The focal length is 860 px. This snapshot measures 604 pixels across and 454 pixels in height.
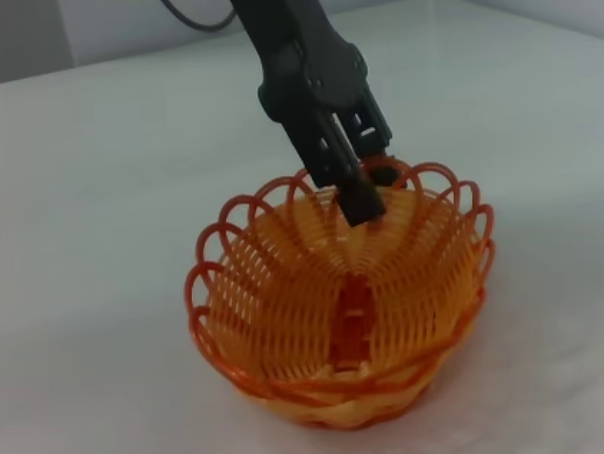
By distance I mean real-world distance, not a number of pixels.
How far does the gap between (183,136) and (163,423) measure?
1.067 feet

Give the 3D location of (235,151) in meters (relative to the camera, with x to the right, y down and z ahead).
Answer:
(-0.045, -0.051, 0.581)

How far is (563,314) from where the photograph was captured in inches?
14.11

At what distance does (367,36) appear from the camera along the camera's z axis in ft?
2.708

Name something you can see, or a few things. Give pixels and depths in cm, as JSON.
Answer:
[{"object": "basket", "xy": [342, 294], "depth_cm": 36.5}]

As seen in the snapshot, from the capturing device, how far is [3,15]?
1.126 metres

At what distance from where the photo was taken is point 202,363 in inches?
14.18

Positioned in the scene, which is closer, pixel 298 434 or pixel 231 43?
pixel 298 434

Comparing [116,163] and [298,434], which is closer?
[298,434]

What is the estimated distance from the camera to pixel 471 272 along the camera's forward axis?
13.28 inches

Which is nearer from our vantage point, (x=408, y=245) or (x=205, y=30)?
(x=408, y=245)

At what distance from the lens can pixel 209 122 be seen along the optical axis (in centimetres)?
64.4

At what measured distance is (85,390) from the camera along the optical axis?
0.354m

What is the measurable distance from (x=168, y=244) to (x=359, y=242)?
0.443 ft

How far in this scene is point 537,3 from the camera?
800mm

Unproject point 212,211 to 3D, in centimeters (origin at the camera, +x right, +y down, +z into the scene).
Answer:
(-5.1, -0.9, 49.7)

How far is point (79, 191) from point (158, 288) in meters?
0.154

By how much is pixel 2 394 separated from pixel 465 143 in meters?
0.313
